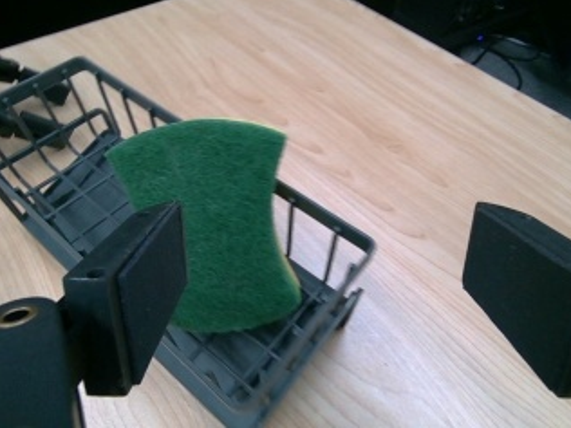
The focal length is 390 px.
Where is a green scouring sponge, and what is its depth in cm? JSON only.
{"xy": [199, 161], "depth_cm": 16.8}
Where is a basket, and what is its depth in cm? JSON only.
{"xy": [80, 120], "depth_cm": 28.1}
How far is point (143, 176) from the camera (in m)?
0.173
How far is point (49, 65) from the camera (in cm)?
42.2
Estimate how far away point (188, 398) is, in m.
0.227
